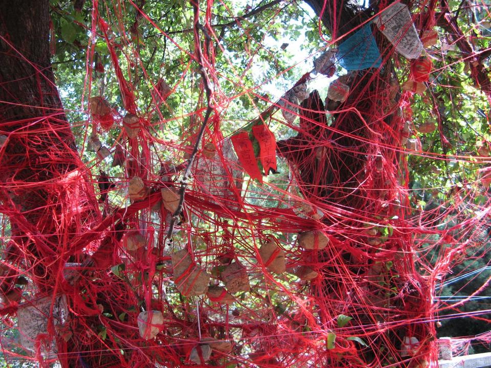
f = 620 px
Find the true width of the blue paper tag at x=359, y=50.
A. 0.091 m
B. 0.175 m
B
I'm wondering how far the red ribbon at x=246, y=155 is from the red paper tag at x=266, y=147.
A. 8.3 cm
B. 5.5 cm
A
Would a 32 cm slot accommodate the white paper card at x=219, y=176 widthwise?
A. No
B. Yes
B
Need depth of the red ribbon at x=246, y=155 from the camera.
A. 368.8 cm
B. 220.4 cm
B
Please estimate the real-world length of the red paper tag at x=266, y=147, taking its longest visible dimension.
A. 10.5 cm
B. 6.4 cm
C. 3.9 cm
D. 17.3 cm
D
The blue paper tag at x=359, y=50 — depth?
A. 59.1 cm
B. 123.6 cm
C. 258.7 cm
C
